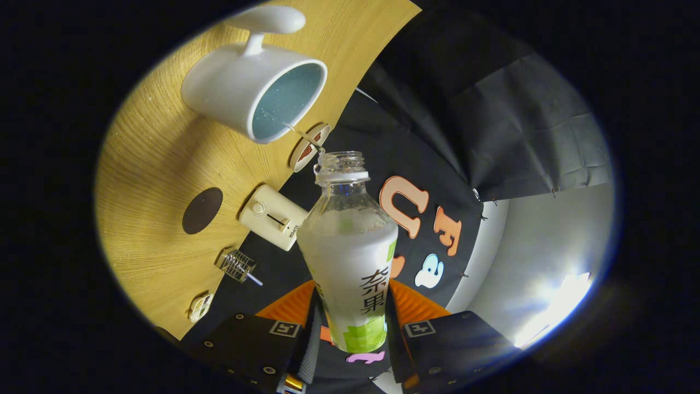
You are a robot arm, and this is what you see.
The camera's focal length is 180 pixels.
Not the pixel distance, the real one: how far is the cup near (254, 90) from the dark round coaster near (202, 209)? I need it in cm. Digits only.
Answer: 22.4
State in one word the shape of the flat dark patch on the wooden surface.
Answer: Round
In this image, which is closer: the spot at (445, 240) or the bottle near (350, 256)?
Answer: bottle near (350, 256)
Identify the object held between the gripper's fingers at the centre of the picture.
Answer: A plastic bottle
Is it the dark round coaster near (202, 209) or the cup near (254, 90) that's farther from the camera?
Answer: dark round coaster
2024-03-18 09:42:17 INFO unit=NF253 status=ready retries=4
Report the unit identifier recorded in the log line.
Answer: The unit identifier in the log line is NF253.
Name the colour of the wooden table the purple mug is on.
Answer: The mug is actually white on the outside, and the wooden table is light yellowish-brown.
